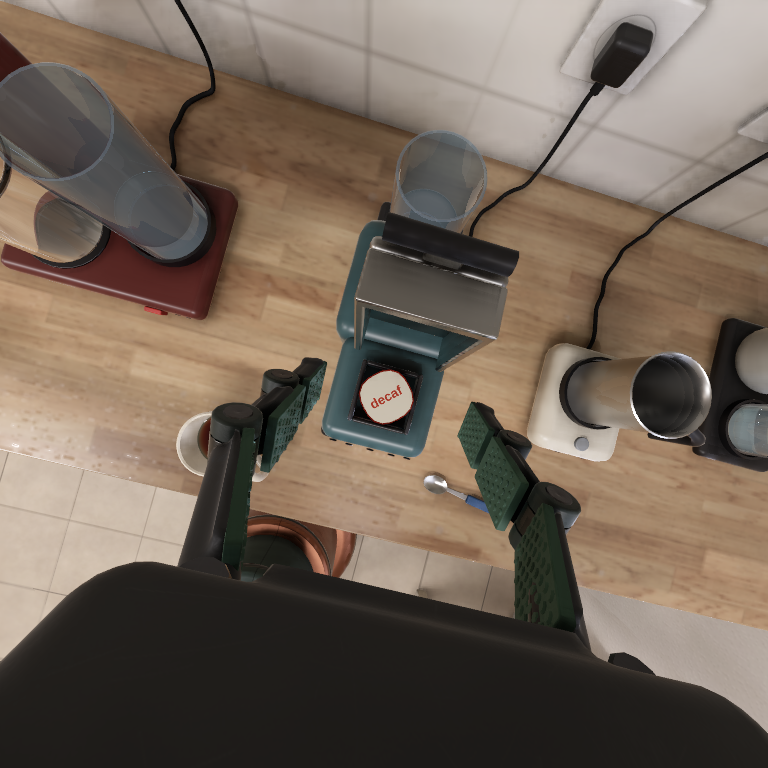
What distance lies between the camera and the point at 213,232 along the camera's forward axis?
1.407ft

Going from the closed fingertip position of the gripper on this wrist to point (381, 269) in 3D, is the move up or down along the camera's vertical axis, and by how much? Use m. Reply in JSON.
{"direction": "up", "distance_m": 0.070}

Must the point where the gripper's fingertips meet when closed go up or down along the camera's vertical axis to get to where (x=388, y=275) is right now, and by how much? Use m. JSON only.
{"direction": "up", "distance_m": 0.067}

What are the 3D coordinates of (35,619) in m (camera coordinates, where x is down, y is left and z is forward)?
(0.964, 1.427, 1.290)

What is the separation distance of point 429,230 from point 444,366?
109 millimetres

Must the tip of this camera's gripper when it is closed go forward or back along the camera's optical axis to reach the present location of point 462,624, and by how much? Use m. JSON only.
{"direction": "back", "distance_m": 0.122}

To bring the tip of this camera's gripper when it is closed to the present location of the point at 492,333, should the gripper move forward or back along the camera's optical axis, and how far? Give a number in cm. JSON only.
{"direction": "back", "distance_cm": 1.8}

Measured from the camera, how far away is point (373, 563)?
1.384 metres

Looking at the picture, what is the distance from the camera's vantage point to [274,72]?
0.450m

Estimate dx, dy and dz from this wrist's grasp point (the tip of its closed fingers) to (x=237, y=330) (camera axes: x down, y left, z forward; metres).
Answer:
(-0.095, 0.224, 0.300)

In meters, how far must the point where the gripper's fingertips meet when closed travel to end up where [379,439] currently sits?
0.118

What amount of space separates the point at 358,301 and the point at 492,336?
6.6 cm

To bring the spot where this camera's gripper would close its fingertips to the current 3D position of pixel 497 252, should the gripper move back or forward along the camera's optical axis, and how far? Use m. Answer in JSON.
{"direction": "back", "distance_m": 0.032}

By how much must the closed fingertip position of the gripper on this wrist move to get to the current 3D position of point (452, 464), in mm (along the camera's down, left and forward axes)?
(110, -101, 319)

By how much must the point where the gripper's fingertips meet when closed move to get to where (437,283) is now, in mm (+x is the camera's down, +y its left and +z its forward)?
(-64, -20, -18)

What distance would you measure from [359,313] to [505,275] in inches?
2.84

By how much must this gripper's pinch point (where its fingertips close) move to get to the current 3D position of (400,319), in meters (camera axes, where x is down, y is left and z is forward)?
(-0.063, -0.007, 0.064)

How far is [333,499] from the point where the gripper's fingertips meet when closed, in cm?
35.5

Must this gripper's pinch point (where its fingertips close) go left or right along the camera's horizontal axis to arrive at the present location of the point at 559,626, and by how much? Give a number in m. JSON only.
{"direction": "right", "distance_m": 0.033}

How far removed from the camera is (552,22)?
0.316 metres
